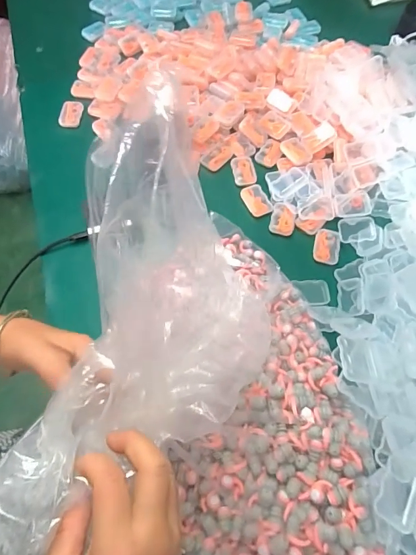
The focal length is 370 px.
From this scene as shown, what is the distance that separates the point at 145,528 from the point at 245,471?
6.76 inches

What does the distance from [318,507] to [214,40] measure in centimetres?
80.1

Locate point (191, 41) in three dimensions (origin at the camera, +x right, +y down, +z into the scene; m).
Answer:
(-0.035, -0.497, 0.748)

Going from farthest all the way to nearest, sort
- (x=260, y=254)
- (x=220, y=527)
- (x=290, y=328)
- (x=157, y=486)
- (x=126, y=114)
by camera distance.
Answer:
(x=126, y=114) > (x=260, y=254) > (x=290, y=328) > (x=220, y=527) > (x=157, y=486)

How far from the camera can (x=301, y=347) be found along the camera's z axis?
0.456m

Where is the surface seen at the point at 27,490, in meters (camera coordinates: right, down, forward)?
(-0.110, 0.129, 0.243)

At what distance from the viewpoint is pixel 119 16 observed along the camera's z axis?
0.810 m

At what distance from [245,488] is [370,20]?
1.024m

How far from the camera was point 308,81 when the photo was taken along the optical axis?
0.653 metres

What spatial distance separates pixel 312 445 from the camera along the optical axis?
14.98 inches

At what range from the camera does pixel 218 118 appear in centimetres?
64.8

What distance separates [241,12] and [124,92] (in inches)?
12.65

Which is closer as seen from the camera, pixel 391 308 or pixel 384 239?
pixel 391 308

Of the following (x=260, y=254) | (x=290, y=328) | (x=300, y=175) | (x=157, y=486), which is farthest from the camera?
(x=300, y=175)

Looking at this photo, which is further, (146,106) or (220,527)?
(146,106)

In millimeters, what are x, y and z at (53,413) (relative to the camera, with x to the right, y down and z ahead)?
(-106, 92, 267)

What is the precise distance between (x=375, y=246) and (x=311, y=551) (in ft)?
1.271

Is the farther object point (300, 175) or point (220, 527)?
point (300, 175)

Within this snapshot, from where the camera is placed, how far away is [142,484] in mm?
242

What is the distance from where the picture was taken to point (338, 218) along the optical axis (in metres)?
0.570

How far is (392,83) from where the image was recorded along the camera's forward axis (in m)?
0.634

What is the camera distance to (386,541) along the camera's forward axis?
0.355 metres

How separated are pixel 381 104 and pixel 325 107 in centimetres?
9.7
